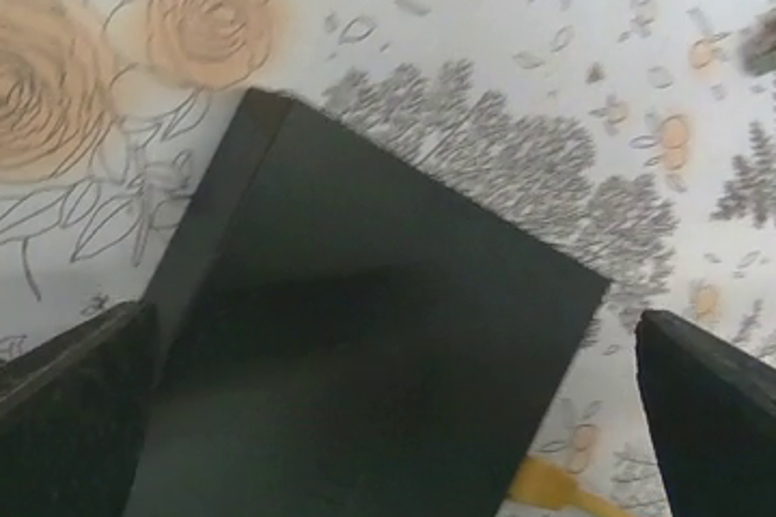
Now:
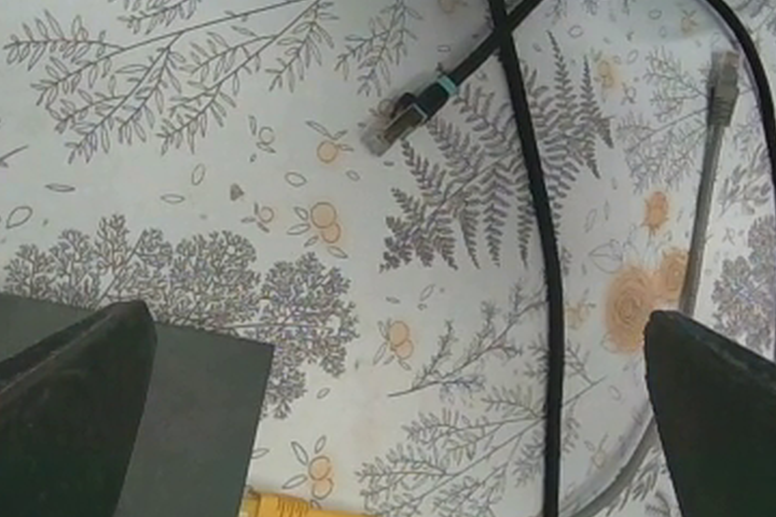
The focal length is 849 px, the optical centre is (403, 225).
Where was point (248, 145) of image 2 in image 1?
[623, 19]
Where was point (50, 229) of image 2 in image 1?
[387, 57]
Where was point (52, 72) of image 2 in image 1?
out of view
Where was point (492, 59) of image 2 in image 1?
out of view
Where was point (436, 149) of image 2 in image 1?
out of view
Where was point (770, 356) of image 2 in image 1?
out of view
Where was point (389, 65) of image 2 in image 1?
out of view
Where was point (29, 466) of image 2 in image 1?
on the gripper
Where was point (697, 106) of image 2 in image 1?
out of view
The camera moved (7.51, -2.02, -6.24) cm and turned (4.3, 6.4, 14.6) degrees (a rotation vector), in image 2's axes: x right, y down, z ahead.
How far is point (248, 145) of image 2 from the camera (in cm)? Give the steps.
Match in image 1: (623, 19)
Lens distortion: small
With the camera's turn undone = (623, 19) rotated by (-4.3, -6.4, -14.6) degrees = (474, 53)
Parallax in x = 474 - 248 = 226 px
Pixels from centre = 474 - 403 = 71 px
Depth = (focal length * move right - pixels from centre * move ahead) / parallax = (849 * 7.51 - 71 * (-6.24)) / 226 = (6375.99 - (-443.04)) / 226 = 6819.03 / 226 = 30.2 cm
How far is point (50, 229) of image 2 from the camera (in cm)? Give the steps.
Match in image 1: (387, 57)
Lens distortion: small
With the camera's turn undone = (387, 57) rotated by (-4.3, -6.4, -14.6) degrees = (259, 142)
Parallax in x = 259 - 50 = 209 px
Pixels from centre = 259 - 403 = -144 px
Depth = (focal length * move right - pixels from centre * move ahead) / parallax = (849 * 7.51 - (-144) * (-6.24)) / 209 = (6375.99 - 898.56) / 209 = 5477.43 / 209 = 26.2 cm
